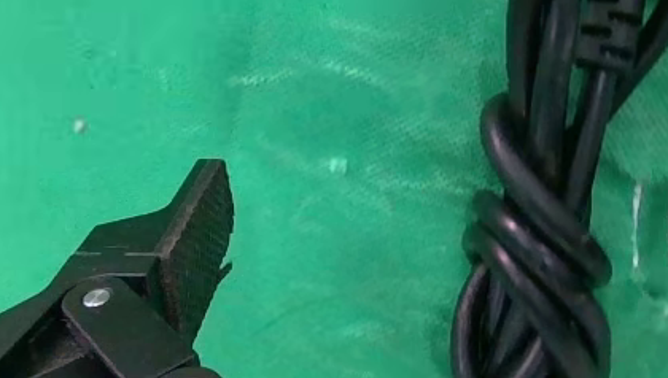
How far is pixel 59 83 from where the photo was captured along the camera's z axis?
19.8 centimetres

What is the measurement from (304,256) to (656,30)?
10.1cm

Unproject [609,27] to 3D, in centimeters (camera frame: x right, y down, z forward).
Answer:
(5.3, -3.1, 12.7)

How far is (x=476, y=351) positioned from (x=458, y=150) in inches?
1.84

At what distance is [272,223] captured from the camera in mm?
184

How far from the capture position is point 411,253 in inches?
6.78

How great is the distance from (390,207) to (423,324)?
3.1cm

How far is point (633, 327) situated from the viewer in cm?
16.1

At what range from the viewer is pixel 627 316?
0.161 metres

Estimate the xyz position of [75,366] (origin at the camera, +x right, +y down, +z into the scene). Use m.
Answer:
(-0.037, 0.026, 0.107)

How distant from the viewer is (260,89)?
0.177m

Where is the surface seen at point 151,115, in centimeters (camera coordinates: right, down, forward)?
(-4.8, -2.0, 19.0)

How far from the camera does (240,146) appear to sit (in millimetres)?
182

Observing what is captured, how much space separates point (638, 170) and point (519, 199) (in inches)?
1.38

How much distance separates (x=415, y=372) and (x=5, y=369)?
4.03 inches

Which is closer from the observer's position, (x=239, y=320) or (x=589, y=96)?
(x=589, y=96)

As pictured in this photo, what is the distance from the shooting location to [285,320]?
0.616ft

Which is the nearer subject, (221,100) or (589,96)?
(589,96)

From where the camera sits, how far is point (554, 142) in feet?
0.452

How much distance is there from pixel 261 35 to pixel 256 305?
7.1cm
